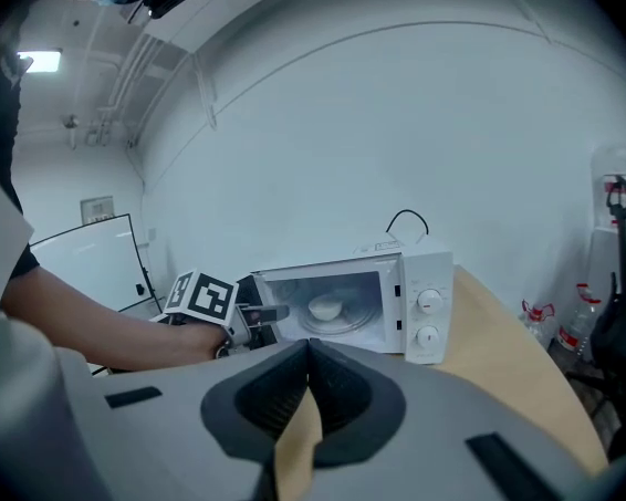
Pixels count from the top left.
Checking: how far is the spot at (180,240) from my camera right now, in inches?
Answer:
56.7 inches
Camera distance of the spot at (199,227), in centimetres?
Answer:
126.4 centimetres
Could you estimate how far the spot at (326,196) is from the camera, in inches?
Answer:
32.8 inches
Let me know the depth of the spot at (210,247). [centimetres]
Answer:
126.5 centimetres
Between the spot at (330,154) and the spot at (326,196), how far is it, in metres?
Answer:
0.214 metres
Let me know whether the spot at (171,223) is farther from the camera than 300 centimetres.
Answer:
No
